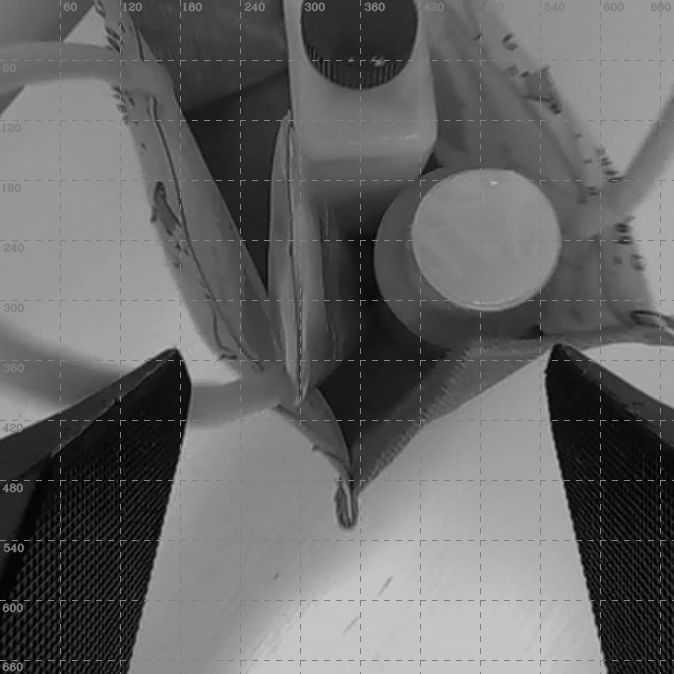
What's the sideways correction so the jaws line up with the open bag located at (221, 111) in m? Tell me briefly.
Approximately 0.078 m to the left.
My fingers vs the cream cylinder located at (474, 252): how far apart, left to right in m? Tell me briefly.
0.035 m to the right to line up with the cream cylinder located at (474, 252).
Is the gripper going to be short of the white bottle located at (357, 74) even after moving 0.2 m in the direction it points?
nope
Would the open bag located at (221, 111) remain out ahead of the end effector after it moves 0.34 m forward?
nope
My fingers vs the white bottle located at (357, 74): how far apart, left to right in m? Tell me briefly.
Probably 0.003 m to the left.
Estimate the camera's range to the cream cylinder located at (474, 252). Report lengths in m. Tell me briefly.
I'd estimate 0.235 m.
